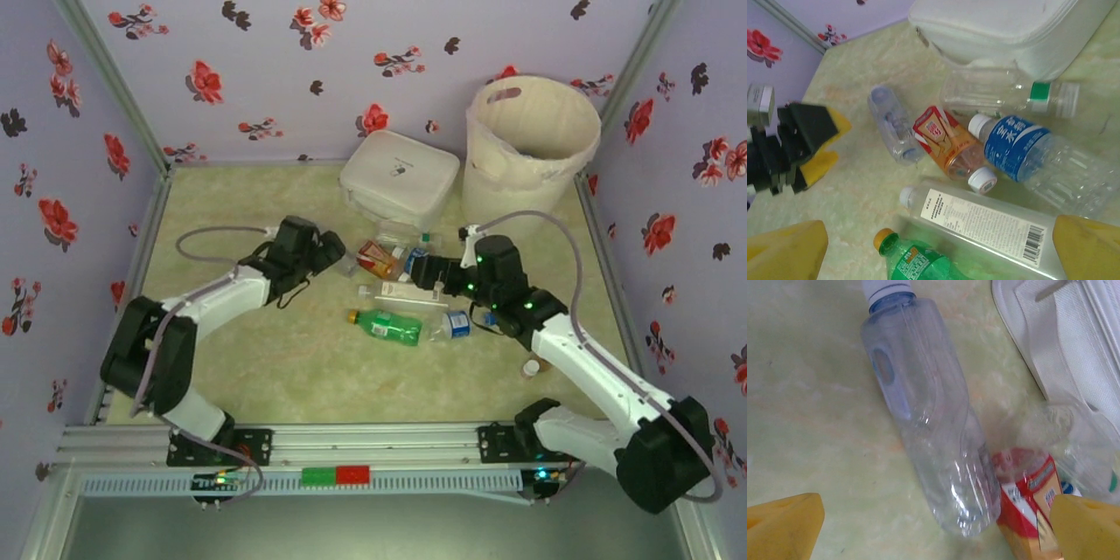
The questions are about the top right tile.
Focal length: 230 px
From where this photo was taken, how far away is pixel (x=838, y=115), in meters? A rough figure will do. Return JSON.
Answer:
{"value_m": 0.26}
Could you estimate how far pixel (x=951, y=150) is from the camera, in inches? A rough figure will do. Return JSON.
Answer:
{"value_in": 11}
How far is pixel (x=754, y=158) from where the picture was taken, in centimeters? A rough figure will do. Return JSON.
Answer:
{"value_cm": 23}
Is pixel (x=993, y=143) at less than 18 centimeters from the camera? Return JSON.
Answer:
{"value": false}
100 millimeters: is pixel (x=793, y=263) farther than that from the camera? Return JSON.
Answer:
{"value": false}
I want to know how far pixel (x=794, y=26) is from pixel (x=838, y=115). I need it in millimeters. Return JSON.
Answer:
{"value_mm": 642}
